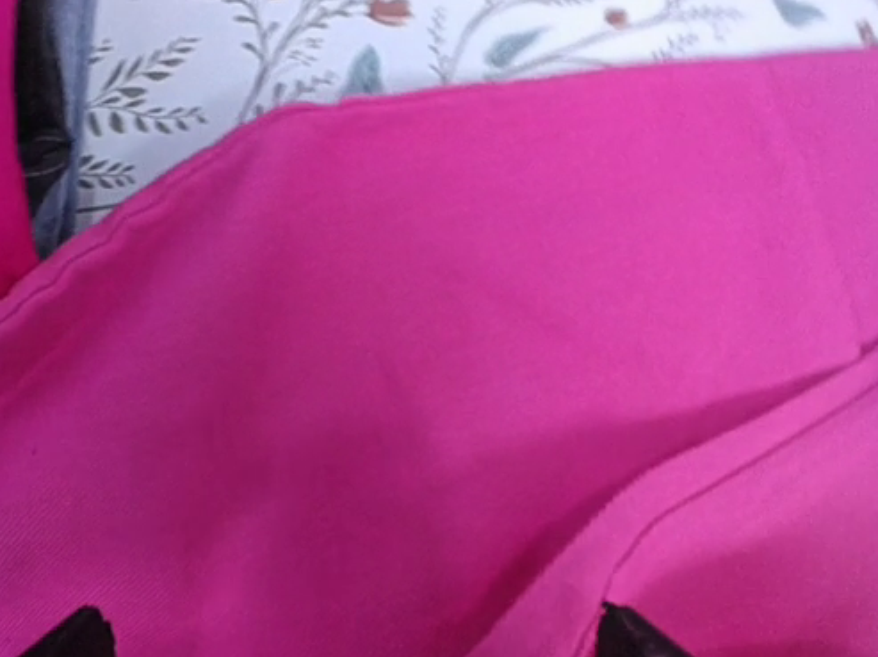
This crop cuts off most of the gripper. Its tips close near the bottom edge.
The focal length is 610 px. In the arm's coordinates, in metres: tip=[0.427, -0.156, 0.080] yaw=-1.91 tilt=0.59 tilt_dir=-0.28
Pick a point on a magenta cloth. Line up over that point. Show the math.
Magenta cloth: pixel (424, 373)
Going straight down, the gripper lands at: (364, 561)
Gap right in the image ≈ 0.017 m
Gap up in the image ≈ 0.052 m
Image right, in the arm's axes = (cos(yaw), sin(yaw)) = (cos(-1.91), sin(-1.91)) = (-0.333, -0.943)
Image up, in the arm's axes = (-sin(yaw), cos(yaw)) = (0.943, -0.333)
Move = gap right × image right + gap up × image up = 0.017 × (-0.333, -0.943) + 0.052 × (0.943, -0.333) = (0.043, -0.033) m
Target = tip + move = (0.427, -0.156) + (0.043, -0.033) = (0.470, -0.189) m
Distance to move = √(0.043² + (-0.033)²) = 0.054 m
Lined up already (within 0.02 m)? 0.054 ≥ 0.02, so no
